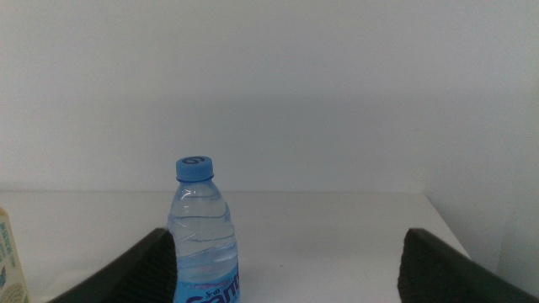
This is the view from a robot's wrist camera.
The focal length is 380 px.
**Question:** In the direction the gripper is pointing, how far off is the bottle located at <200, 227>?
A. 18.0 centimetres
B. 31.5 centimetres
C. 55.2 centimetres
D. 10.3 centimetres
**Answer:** A. 18.0 centimetres

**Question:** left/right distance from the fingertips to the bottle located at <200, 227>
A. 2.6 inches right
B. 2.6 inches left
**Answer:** B. 2.6 inches left

